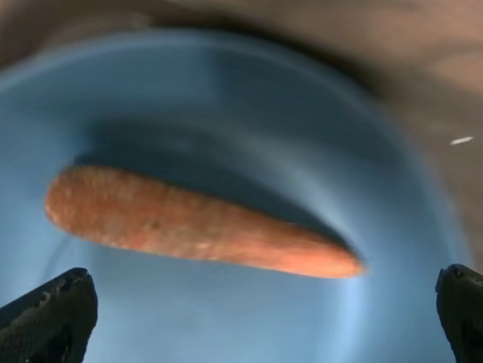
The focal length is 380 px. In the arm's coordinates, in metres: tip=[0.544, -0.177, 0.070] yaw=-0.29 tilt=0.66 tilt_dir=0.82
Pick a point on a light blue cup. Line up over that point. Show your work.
Light blue cup: pixel (205, 109)
Spot straight below the gripper: (215, 258)
Gap right in the picture ≈ -0.005 m
Gap up in the picture ≈ 0.058 m
Picture right, in the arm's axes = (cos(yaw), sin(yaw)) = (cos(-0.29), sin(-0.29)) = (0.958, -0.286)
Picture up, in the arm's axes = (-sin(yaw), cos(yaw)) = (0.286, 0.958)
Move = gap right × picture right + gap up × picture up = -0.005 × (0.958, -0.286) + 0.058 × (0.286, 0.958) = (0.012, 0.057) m
Goal = tip + move = (0.544, -0.177) + (0.012, 0.057) = (0.556, -0.120) m
Length of the move = √(0.012² + 0.057²) = 0.058 m
Lined up before the move (within 0.02 m)? 0.058 ≥ 0.02, so no
